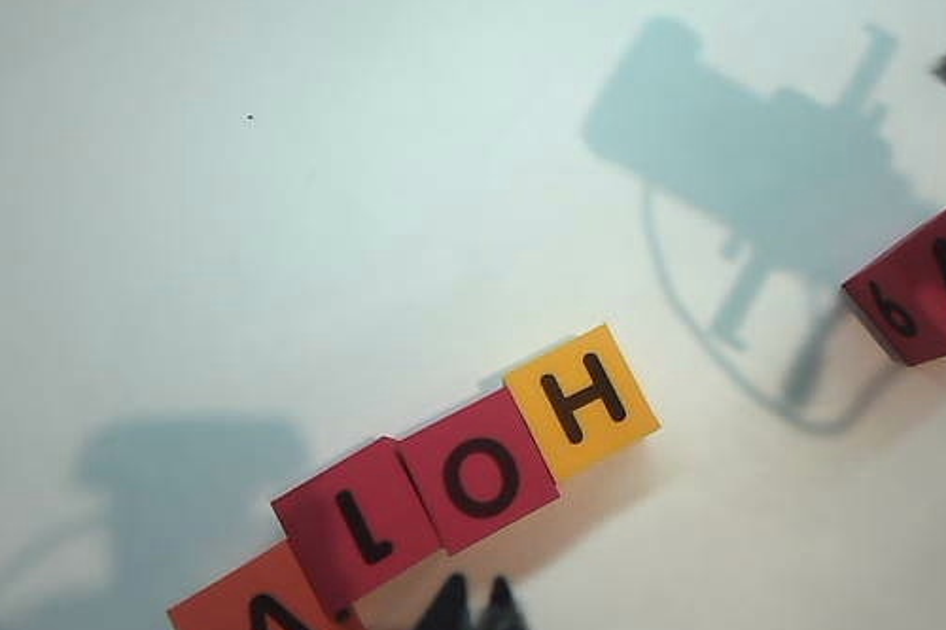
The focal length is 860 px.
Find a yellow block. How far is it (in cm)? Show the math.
Location: (583, 405)
Edge pixels: (553, 351), (609, 454)
Size in the image = √((609 − 553)² + (454 − 351)²) = 117 px
True size ≈ 4.9 cm
Depth = focal length × true size / size in the image = 860 × 4.9 / 117 = 36.0 cm
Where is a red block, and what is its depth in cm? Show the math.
Location: (356, 521)
Edge pixels: (298, 559), (414, 492)
Size in the image = √((414 − 298)² + (559 − 492)²) = 134 px
True size ≈ 5.1 cm
Depth = focal length × true size / size in the image = 860 × 5.1 / 134 = 32.7 cm
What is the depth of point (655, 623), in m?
0.385
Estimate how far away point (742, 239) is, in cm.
43.1
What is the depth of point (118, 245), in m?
0.420
